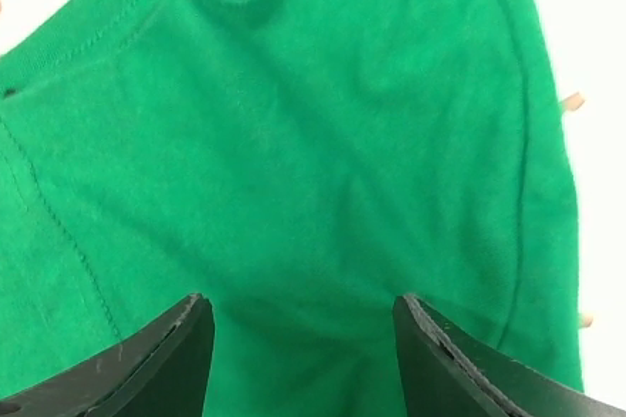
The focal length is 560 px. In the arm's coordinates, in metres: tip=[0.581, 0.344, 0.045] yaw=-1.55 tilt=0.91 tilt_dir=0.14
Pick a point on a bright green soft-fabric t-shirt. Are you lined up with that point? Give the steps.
Bright green soft-fabric t-shirt: at (289, 115)
Spot straight below the gripper: (307, 302)
Error right in the image: about -0.005 m
Error up in the image: about 0.054 m
Image right, in the arm's axes = (cos(yaw), sin(yaw)) = (cos(-1.55), sin(-1.55)) = (0.021, -1.000)
Image up, in the arm's axes = (-sin(yaw), cos(yaw)) = (1.000, 0.021)
Move = error right * image right + error up * image up = -0.005 * (0.021, -1.000) + 0.054 * (1.000, 0.021) = (0.054, 0.006) m
Goal = tip + move = (0.581, 0.344) + (0.054, 0.006) = (0.635, 0.350) m
Distance to move = sqrt(0.054^2 + 0.006^2) = 0.054 m
Lined up (within 0.02 m)? 0.054 >= 0.02, so no
